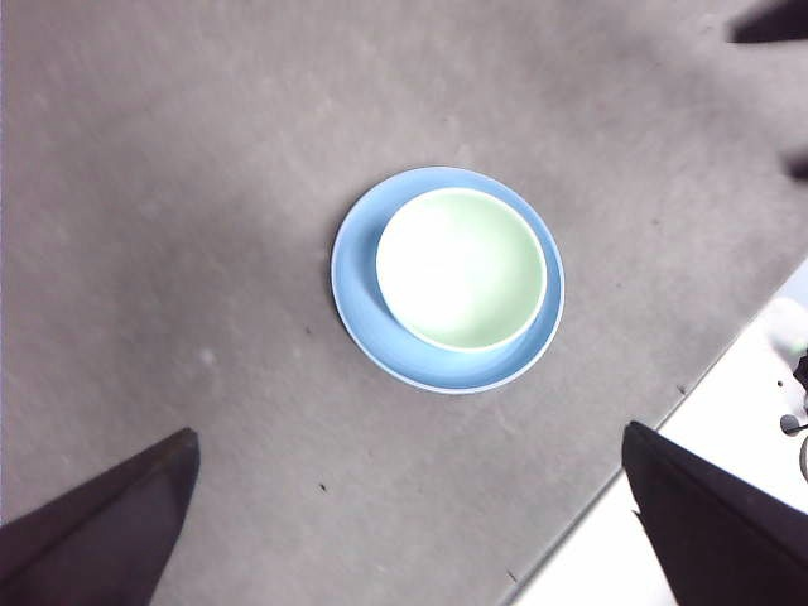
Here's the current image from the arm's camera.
will need to grip the green bowl, how wide is it
(in metres) Leave out the unit.
0.136

Find the true width of the blue plate. (in metres) Leave out the unit.
0.204

